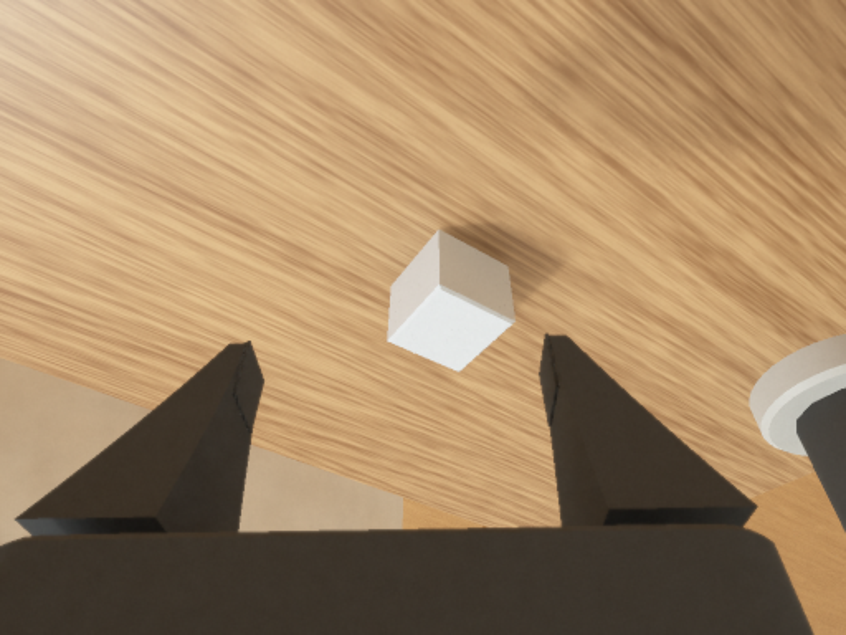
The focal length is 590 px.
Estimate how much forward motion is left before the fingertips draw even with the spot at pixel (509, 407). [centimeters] 11.5 centimeters in the pointing direction.
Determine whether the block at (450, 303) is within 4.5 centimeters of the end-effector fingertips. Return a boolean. false
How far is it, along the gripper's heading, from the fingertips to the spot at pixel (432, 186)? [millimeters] 111 millimeters ahead.
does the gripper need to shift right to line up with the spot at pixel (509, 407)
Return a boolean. true
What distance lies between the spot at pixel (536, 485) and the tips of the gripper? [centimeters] Close to 30.2 centimeters.
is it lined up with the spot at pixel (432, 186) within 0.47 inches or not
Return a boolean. false
